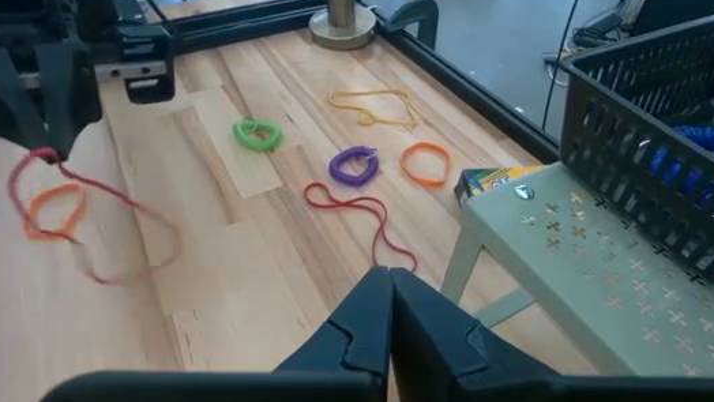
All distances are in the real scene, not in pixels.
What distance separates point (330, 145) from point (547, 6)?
118.18 inches

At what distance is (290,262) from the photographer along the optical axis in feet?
1.199

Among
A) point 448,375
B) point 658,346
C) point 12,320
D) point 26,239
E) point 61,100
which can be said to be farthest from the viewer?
point 26,239

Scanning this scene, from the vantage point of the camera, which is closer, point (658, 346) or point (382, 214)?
point (658, 346)

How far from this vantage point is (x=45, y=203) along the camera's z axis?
1.326ft

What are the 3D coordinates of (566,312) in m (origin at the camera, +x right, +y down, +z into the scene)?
(0.080, 0.043, 0.168)

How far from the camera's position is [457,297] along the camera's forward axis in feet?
0.816

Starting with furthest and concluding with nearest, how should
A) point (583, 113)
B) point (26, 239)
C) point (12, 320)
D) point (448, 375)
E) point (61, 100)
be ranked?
point (26, 239) → point (12, 320) → point (61, 100) → point (583, 113) → point (448, 375)

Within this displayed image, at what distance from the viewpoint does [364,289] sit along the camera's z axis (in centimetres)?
8.9

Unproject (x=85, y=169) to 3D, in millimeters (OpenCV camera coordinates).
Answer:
(-273, -32, 439)

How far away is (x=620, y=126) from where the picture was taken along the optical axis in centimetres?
17.6

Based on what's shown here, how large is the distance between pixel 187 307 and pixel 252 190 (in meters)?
0.133

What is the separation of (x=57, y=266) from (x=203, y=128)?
0.204 m

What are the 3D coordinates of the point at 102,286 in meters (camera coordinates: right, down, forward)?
(-0.201, 0.068, 0.344)

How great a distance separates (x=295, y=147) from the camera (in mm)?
472

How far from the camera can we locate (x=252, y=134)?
484 mm

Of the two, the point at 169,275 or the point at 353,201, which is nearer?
the point at 169,275

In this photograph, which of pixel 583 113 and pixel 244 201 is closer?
pixel 583 113

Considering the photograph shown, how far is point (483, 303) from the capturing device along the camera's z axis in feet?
1.123

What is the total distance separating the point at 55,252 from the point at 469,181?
0.362m

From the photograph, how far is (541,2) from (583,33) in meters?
0.614

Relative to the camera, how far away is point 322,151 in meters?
0.467

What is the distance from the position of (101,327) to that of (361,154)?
27.8 centimetres
